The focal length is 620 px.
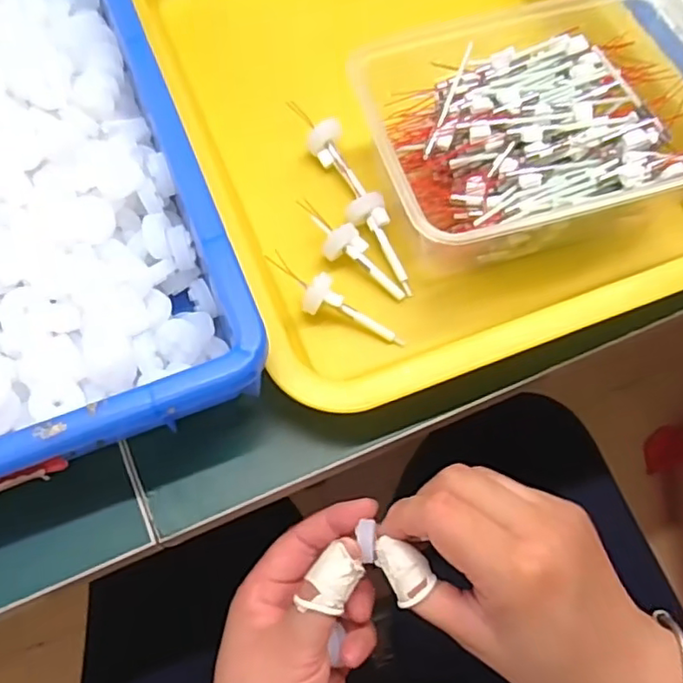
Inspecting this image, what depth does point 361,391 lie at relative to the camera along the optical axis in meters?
0.27

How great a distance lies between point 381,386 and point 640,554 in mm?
365

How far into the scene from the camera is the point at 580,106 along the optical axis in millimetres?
310

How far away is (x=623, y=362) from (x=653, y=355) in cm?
5.4

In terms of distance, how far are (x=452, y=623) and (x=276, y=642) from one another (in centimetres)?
8.0

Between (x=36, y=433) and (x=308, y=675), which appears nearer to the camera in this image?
(x=36, y=433)

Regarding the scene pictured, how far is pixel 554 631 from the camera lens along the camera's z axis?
0.25 metres

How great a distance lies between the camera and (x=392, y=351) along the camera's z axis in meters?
0.31

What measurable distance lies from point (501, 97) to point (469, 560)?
21.2cm

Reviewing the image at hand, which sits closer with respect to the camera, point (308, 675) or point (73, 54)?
point (308, 675)

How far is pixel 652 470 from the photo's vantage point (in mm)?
1026

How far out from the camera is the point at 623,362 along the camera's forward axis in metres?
1.07

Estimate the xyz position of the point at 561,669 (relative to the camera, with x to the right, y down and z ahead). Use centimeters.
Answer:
(8.6, 13.2, 25.3)

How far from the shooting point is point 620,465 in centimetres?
104.2

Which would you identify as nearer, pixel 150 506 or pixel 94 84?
pixel 150 506

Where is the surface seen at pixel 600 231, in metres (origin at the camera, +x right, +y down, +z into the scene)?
(0.133, -0.056, 0.340)

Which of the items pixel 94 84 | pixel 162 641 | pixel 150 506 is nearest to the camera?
pixel 150 506

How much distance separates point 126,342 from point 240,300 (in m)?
0.06

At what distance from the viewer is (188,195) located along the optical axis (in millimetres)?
269

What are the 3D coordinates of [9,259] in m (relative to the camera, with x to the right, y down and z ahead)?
(-0.150, -0.036, 0.267)

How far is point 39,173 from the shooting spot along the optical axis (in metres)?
0.28

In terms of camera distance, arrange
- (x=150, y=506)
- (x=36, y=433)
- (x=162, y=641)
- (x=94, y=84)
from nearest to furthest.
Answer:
(x=36, y=433) < (x=150, y=506) < (x=94, y=84) < (x=162, y=641)
